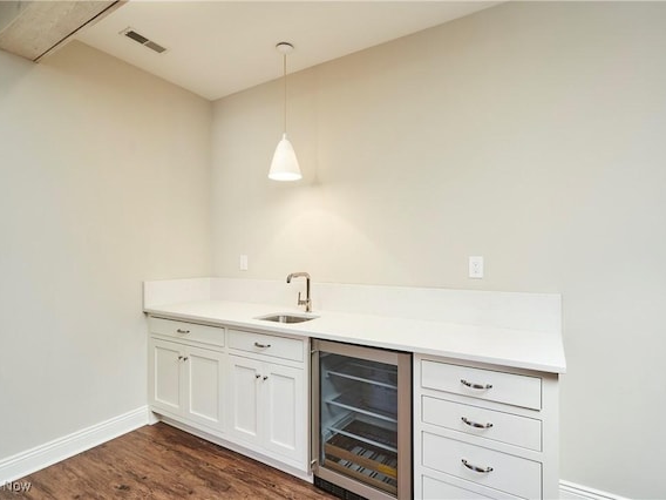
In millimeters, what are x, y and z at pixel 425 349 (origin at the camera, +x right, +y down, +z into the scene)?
(398, 427, 1466)

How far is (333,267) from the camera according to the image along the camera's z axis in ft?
7.97

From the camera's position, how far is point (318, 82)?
2.49 metres

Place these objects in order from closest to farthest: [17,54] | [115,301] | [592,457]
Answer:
1. [592,457]
2. [17,54]
3. [115,301]

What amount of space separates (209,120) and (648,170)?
311 centimetres

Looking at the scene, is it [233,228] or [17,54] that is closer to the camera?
[17,54]

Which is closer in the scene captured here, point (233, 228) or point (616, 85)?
point (616, 85)

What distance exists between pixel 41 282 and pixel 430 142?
2.46m

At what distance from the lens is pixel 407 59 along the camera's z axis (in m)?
2.13

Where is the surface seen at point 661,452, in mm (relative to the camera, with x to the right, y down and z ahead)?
(1470, 904, 1493)

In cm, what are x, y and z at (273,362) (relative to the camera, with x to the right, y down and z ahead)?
(-33, 63, 194)

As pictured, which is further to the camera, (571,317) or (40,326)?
(40,326)

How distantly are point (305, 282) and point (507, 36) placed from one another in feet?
6.36

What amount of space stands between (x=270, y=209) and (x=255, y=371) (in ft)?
4.16

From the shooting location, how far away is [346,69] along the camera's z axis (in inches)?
93.1

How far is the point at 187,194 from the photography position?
292 cm

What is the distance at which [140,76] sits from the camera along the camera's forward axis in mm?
2589

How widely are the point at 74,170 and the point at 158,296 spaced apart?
1.02m

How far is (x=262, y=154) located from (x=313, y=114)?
560 mm

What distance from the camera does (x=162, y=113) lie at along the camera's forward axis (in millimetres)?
2738

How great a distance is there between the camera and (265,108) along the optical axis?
9.11 ft

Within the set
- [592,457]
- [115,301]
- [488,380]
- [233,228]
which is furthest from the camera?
[233,228]

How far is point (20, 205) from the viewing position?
1.98 metres
